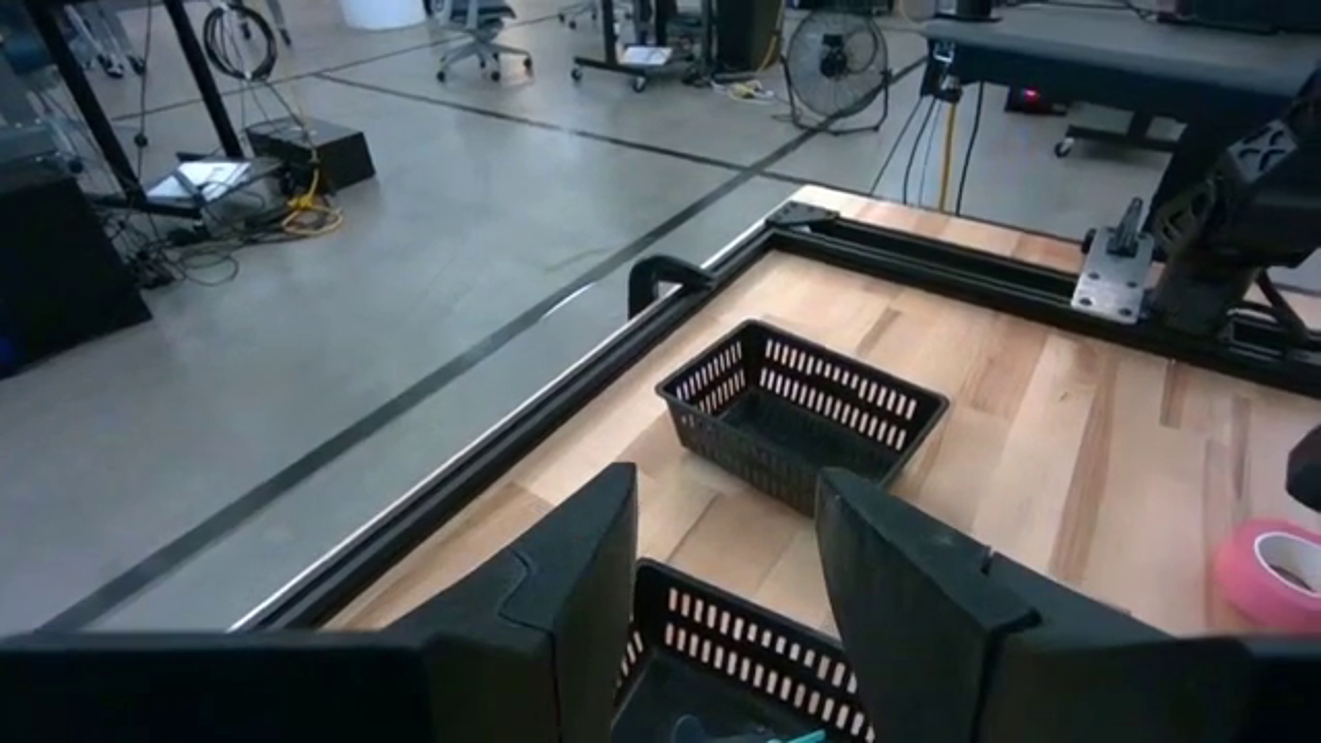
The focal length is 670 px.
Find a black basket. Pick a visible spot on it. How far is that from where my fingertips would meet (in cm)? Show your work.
Where the fingertips would meet: at (728, 494), depth ≈ 11.0 cm
Black basket: at (787, 411), depth ≈ 49.3 cm
Ahead = object depth − fingertip depth = 49.3 − 11.0 = 38.3 cm
Right of the fingertips ≈ 7.9 cm
Down from the fingertips ≈ 0.6 cm
Total distance = √(ahead² + right² + down²) = √(38.3² + 7.9² + 0.6²) = 39.1 cm
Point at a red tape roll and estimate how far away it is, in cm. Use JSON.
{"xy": [1268, 558], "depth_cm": 38.1}
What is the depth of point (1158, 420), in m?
0.479
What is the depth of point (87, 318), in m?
2.171
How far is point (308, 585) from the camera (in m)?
0.360
